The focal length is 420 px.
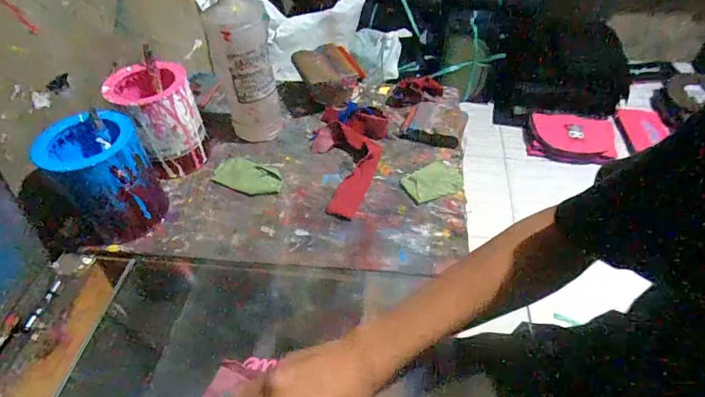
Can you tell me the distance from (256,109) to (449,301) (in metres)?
0.427

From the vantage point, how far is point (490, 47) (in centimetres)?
193.7

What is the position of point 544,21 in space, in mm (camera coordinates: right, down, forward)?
(840, -772, 1820)

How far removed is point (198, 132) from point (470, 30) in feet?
5.076

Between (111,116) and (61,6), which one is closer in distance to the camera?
(111,116)

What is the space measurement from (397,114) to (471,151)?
976 mm

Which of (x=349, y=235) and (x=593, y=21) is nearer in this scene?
(x=349, y=235)

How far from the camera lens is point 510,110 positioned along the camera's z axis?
1775 millimetres

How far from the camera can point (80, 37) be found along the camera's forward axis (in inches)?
24.81

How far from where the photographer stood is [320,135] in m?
0.696

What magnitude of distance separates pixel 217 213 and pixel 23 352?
259 mm

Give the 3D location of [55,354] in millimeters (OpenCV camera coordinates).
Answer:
(-351, 185, 512)

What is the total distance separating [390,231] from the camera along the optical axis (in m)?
0.571

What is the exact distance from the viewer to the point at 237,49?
0.594 metres

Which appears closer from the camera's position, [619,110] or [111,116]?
[111,116]

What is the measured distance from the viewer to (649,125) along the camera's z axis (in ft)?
5.525

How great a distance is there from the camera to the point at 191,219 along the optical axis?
598 mm

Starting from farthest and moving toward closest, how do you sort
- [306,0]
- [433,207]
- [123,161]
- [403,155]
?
[306,0] > [403,155] > [433,207] > [123,161]

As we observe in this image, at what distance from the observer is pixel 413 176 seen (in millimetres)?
635

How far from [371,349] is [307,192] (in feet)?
0.959

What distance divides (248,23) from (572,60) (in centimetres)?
183.4

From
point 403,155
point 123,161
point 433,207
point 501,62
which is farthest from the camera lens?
point 501,62

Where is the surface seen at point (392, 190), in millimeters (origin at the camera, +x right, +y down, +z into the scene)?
(59, -12, 625)
